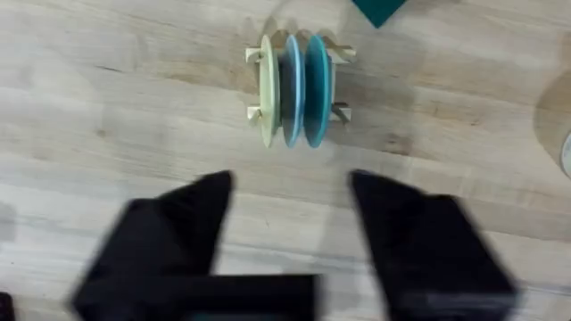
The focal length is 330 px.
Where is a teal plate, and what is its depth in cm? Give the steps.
Position in the image: (318, 61)
Opposite edges: (316, 147), (319, 37)
Size in the image = sqrt((319 - 316)**2 + (147 - 37)**2) = 110 px
Real size ~ 10.4 cm
Depth = focal length * real size / size in the image = 330 * 10.4 / 110 = 31.2 cm
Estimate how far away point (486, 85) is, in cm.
39.9
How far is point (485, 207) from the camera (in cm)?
45.7
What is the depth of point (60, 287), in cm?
50.9
